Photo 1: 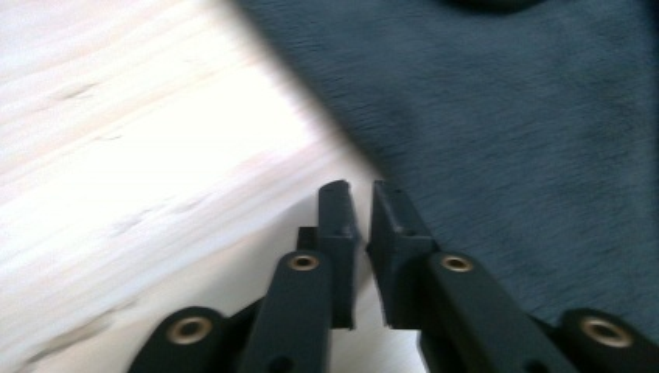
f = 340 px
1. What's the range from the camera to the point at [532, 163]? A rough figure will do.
4 inches
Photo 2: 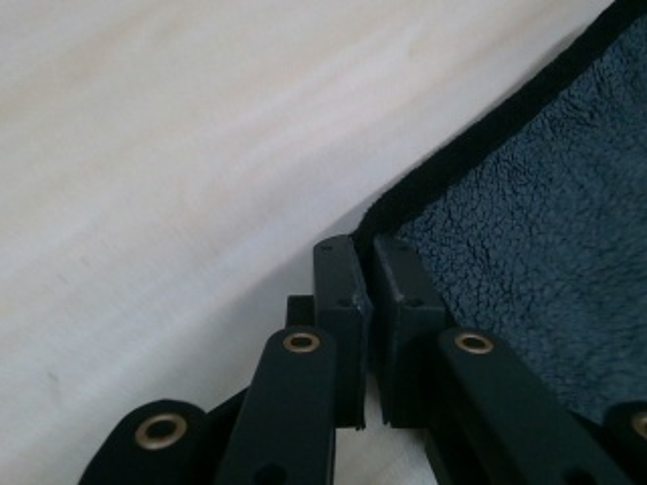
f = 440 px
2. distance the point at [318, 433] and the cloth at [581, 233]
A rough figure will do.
4 inches
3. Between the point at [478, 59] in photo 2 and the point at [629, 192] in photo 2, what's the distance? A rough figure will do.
3 inches
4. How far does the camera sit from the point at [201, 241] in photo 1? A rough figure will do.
4 inches
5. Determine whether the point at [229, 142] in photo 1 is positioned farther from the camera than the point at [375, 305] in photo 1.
yep
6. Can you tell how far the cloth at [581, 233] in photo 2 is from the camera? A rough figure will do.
5 inches
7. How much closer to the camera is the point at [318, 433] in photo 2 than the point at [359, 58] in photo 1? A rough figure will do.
3 inches
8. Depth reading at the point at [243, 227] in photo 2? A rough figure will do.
6 inches
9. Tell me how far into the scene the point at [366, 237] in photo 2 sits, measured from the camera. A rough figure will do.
5 inches
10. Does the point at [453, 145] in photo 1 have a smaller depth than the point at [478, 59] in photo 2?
yep
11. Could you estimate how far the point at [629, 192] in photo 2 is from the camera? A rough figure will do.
6 inches
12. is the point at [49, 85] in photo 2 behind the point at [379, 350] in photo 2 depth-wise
yep
